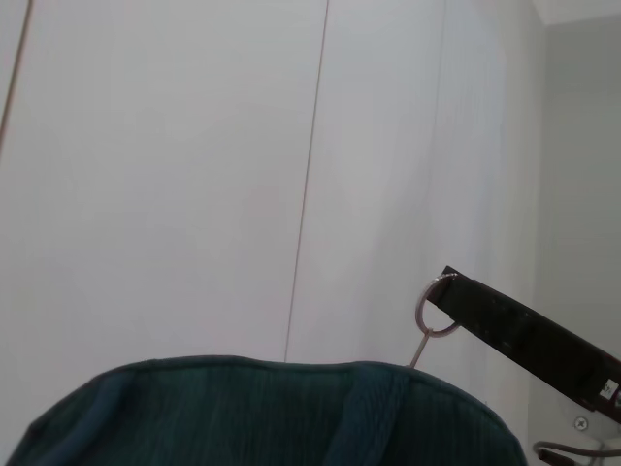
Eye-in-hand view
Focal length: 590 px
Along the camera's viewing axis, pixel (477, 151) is 123 cm out.
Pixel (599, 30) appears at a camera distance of 166 cm.
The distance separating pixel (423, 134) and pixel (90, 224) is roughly 67 cm.
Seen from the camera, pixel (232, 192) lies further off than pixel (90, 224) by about 14 cm.
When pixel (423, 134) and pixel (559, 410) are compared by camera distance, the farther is pixel (559, 410).
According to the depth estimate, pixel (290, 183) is 70 cm from the camera.
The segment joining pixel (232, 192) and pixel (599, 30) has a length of 147 cm.
